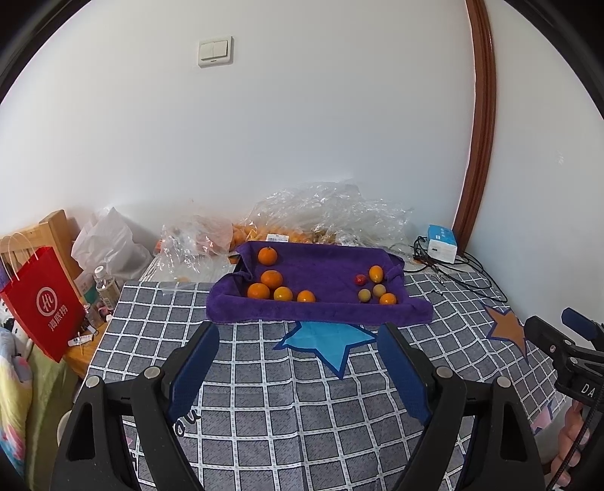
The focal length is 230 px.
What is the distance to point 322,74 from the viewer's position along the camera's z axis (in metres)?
0.444

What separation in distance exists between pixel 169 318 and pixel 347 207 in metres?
0.503

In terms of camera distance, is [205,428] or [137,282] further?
[137,282]

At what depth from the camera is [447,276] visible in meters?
0.512

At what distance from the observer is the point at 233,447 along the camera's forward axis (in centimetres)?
19.3

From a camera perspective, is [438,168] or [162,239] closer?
[162,239]

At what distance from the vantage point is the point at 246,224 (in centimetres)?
58.3

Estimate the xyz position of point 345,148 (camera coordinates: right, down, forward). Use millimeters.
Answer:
(122, -302, 560)

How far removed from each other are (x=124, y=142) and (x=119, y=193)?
0.534 feet

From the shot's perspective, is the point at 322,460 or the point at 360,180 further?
the point at 360,180

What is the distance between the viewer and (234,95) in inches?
17.95

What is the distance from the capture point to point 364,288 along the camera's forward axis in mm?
423

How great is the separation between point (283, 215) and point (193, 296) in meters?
0.311

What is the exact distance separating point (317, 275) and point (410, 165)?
0.439 m

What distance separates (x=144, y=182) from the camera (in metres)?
0.541

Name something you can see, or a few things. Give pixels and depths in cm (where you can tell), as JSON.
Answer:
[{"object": "bottle", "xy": [105, 287], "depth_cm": 41.2}, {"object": "purple towel", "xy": [317, 309], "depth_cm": 36.9}, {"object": "red paper bag", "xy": [41, 301]}]

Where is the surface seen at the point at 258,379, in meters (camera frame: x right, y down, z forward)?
(-0.055, 0.157, 0.279)

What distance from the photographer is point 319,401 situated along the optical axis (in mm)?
254
